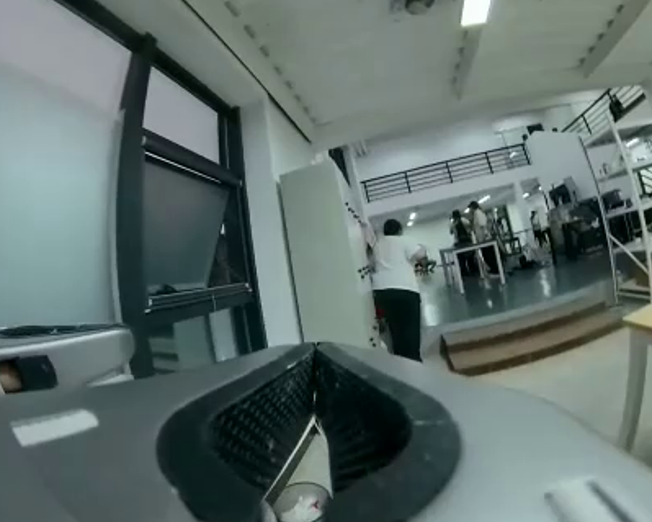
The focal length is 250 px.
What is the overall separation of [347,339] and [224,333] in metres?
0.784

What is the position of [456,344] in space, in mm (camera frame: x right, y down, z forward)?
(1207, 801, 2130)

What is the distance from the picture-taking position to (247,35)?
122.0cm

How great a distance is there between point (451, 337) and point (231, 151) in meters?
2.609

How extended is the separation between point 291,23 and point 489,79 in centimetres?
227.1

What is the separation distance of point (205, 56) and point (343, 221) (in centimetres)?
136.7

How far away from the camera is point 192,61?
1099mm

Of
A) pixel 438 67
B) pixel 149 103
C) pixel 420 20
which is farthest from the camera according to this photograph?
pixel 438 67

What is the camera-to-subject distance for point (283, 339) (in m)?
1.590

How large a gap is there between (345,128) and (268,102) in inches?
47.03

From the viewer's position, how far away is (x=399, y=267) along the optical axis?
7.462 ft

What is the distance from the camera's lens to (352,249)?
146.5 cm

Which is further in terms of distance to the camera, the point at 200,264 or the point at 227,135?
the point at 227,135

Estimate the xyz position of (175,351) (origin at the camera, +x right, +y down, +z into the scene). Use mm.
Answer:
(-761, 481, 1130)

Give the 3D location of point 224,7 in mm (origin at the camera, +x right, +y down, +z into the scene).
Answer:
(-627, -1523, 952)

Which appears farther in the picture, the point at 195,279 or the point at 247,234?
the point at 247,234

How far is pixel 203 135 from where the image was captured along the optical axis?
146.6cm

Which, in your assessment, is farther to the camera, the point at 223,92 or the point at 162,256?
the point at 223,92

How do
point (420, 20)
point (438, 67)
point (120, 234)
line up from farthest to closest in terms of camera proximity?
point (438, 67) > point (420, 20) > point (120, 234)

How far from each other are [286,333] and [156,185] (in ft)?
3.810

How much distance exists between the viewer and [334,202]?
1.480 m

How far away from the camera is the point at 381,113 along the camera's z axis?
2.483m

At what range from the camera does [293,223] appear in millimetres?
1544
